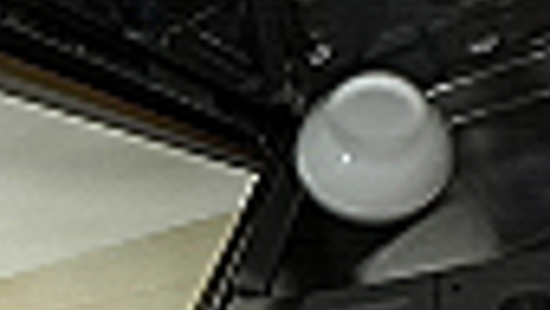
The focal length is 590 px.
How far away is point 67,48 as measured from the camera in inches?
21.14

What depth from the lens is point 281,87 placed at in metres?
0.879

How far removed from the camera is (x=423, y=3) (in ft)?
2.790

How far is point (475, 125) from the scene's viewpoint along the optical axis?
2.259 feet

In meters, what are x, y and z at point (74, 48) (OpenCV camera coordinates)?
(-0.193, -0.103, 0.546)

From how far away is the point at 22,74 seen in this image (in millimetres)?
502

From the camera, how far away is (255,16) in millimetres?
888

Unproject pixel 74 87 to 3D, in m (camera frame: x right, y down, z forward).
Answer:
(-0.199, -0.068, 0.562)

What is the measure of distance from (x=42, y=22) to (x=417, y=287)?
394 millimetres

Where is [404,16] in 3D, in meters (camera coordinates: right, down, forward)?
(0.180, -0.198, 0.860)

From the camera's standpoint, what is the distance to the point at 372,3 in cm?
89.0

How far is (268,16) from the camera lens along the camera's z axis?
0.902 meters

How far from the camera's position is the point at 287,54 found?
35.45 inches
